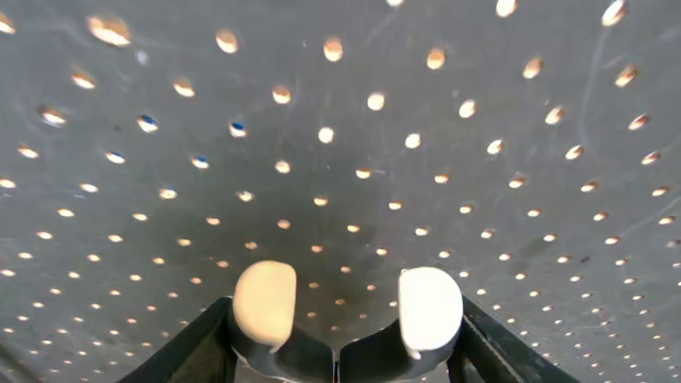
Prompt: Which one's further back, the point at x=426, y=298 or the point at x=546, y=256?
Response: point at x=546, y=256

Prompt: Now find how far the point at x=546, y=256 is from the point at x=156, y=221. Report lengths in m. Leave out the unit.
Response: 0.162

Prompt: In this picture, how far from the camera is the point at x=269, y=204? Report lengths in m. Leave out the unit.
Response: 0.127

